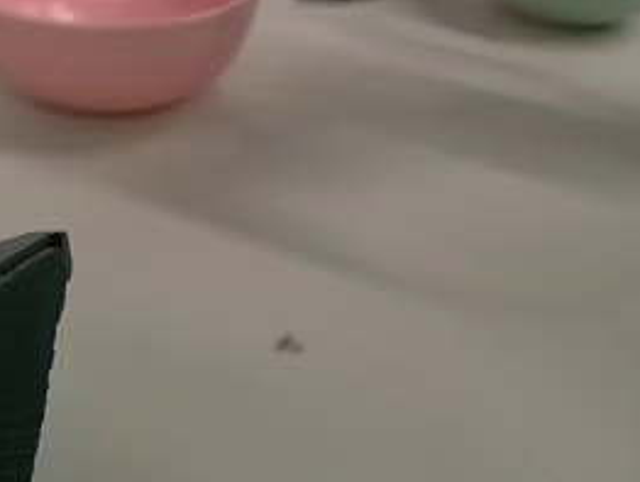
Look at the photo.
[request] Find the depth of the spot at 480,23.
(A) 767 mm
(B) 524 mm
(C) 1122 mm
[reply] (B) 524 mm
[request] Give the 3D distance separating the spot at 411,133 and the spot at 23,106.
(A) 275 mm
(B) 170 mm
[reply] (B) 170 mm
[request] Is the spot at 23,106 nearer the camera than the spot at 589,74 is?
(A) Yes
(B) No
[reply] (A) Yes
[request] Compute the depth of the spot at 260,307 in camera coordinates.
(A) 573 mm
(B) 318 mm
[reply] (B) 318 mm
